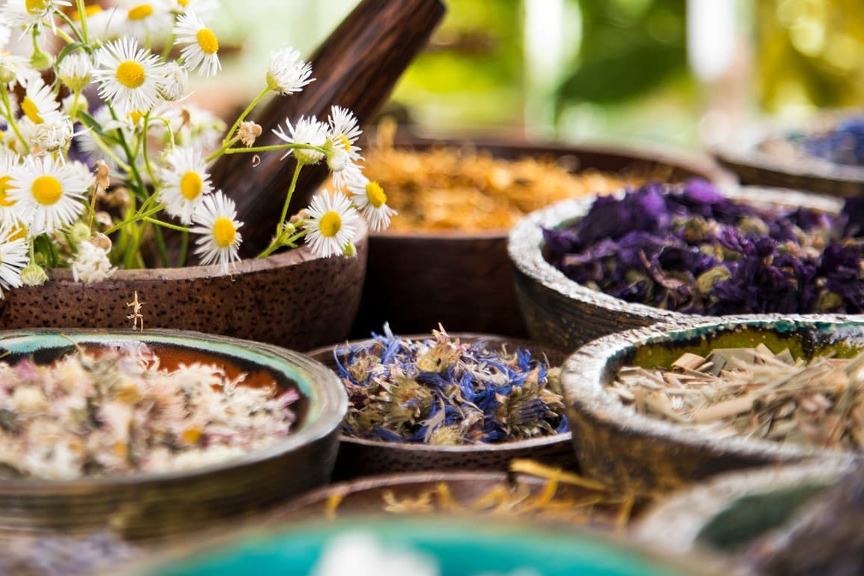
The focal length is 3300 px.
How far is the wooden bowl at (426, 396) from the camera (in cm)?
79.1
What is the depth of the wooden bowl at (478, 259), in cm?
90.7
